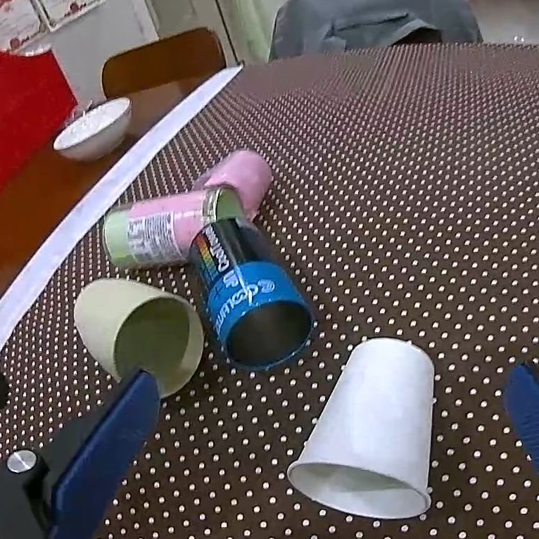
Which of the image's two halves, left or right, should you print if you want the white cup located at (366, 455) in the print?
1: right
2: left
1
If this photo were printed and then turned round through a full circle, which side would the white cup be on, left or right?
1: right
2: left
1
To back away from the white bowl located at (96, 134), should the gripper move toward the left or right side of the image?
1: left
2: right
2
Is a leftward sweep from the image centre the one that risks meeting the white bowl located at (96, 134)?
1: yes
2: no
1
